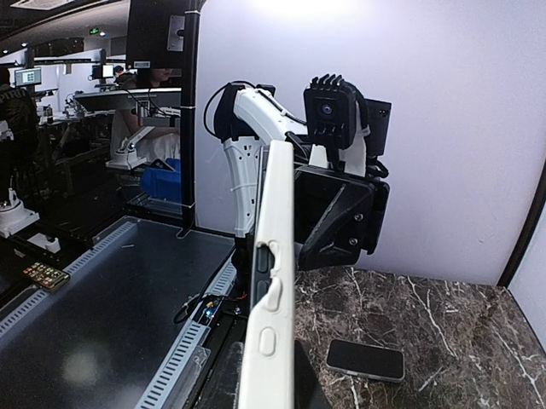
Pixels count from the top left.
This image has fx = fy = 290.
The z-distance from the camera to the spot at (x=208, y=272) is 68 cm.
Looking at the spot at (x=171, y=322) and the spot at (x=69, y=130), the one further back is the spot at (x=69, y=130).
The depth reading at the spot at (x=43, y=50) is 346 cm.
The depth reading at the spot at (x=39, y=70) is 232 cm.
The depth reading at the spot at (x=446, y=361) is 44 cm.
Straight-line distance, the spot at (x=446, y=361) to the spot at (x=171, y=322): 55 cm.
